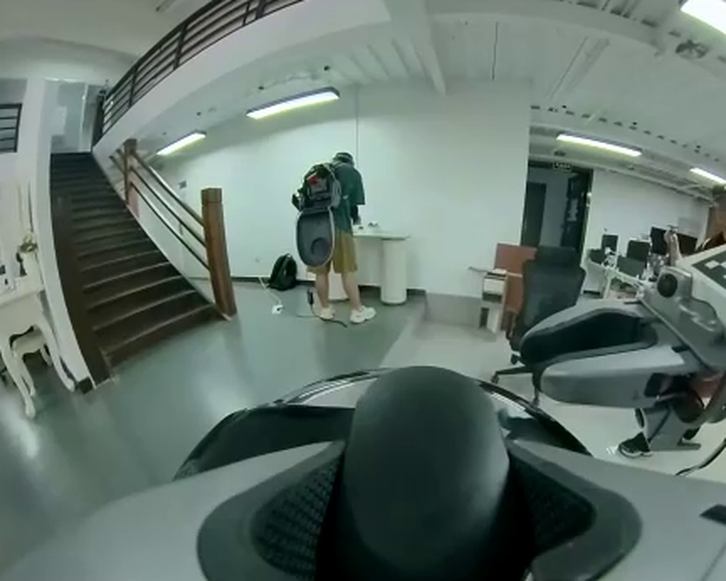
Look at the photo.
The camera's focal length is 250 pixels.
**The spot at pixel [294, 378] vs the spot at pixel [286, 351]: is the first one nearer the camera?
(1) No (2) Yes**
2

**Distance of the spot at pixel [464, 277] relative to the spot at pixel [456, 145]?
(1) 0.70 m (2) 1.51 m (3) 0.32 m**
2

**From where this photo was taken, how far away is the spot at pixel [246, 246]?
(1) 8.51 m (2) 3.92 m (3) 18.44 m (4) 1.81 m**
2

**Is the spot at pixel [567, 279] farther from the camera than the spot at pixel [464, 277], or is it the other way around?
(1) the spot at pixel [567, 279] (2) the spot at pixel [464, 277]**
2

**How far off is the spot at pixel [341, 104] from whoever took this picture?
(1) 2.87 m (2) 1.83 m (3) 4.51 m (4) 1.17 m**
1

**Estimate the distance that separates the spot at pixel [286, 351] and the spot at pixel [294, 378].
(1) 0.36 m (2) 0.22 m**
1

